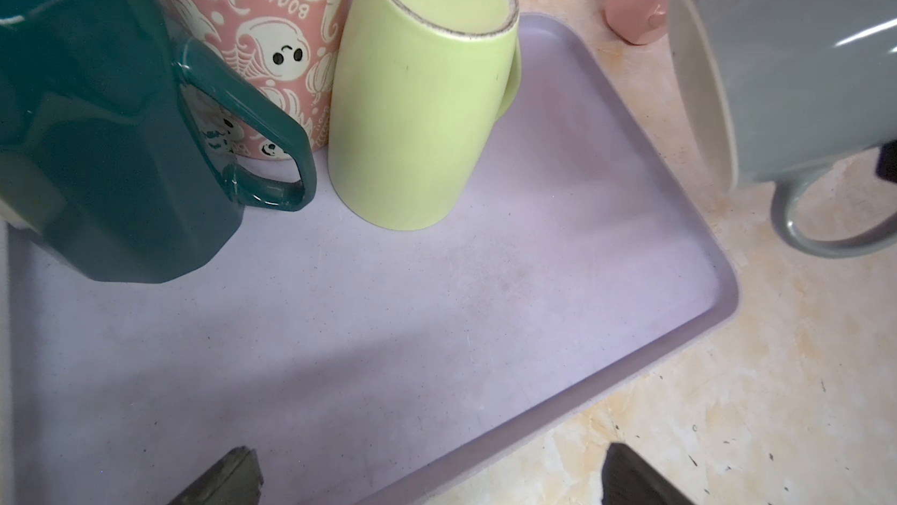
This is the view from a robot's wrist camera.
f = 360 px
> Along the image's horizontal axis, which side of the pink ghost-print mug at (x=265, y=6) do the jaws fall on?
right
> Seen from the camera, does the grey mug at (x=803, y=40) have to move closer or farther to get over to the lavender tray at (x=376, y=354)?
farther
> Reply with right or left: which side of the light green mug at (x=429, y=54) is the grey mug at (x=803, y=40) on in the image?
right
